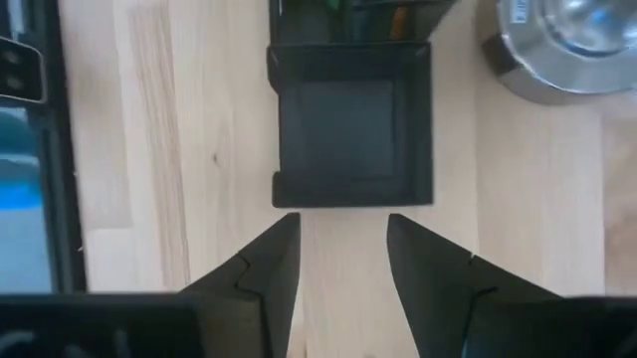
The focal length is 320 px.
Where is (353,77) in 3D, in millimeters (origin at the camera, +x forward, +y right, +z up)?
(245, 27, 78)

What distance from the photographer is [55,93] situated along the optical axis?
0.26 metres

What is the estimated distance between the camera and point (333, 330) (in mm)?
261

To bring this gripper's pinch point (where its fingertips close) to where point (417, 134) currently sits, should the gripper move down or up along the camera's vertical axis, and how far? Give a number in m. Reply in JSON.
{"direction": "up", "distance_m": 0.053}

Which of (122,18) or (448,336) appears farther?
(122,18)

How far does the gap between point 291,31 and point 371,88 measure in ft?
0.25

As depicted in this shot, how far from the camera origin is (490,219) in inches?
9.79

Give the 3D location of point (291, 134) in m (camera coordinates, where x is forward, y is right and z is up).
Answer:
(0.254, -0.021, 0.035)

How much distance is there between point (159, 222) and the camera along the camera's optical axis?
0.878ft

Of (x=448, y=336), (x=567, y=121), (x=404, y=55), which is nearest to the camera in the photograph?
(x=448, y=336)

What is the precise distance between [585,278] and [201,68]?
34.3 centimetres

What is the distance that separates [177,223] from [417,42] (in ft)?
0.74

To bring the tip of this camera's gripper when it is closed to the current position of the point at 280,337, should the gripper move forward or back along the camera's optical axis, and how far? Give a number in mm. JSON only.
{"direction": "back", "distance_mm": 33}

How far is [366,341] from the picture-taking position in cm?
25.9

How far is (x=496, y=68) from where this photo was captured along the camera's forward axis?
0.778ft

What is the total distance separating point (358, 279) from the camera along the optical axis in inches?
10.15

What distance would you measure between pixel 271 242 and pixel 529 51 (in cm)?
22.3

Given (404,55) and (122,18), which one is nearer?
(404,55)

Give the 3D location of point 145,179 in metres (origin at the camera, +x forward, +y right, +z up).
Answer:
(0.267, -0.143, 0.000)

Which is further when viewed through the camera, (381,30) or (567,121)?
(567,121)

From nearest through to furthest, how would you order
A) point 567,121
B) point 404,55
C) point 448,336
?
point 448,336 → point 404,55 → point 567,121

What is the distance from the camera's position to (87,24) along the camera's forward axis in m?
0.27

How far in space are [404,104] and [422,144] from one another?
33mm

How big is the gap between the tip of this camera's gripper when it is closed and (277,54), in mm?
148

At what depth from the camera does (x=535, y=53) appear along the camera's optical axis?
0.21m

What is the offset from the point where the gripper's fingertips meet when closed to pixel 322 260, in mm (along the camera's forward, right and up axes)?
(150, -7, -46)

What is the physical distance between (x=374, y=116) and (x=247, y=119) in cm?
10.1
